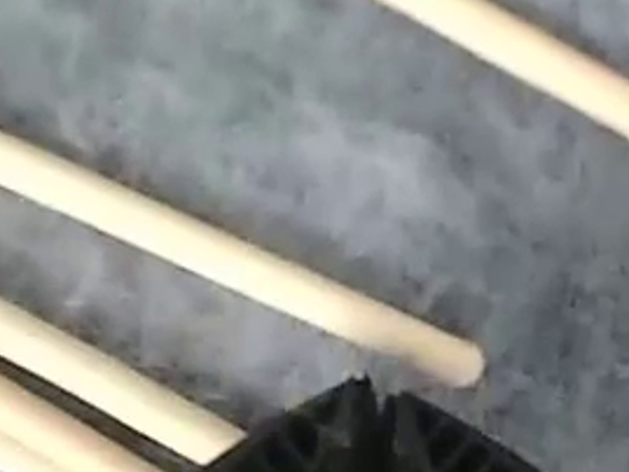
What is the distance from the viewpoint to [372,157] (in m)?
0.131

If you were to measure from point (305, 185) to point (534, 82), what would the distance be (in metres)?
0.031

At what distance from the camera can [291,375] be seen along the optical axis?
0.139 metres

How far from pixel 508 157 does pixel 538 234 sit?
10 millimetres

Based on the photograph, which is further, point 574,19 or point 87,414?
point 87,414

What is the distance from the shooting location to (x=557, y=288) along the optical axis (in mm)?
130

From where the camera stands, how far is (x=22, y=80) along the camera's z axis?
0.447 feet

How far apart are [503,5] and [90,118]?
53mm

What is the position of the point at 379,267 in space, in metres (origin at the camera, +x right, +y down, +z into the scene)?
(0.008, 0.004, 0.134)

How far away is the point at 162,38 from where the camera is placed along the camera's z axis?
0.132 m

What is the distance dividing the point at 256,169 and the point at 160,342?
0.027 m

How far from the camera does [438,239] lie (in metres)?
0.132

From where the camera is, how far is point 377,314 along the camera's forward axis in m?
0.133

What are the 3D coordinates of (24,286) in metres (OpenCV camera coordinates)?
(-0.037, 0.006, 0.142)

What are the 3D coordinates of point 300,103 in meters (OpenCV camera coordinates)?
(-0.002, -0.016, 0.131)

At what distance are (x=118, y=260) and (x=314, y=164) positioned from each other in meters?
0.028

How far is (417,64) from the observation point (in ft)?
0.418

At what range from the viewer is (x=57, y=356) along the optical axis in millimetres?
142

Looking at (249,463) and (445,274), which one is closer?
(249,463)

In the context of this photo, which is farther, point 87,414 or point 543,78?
point 87,414

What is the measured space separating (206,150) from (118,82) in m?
0.013
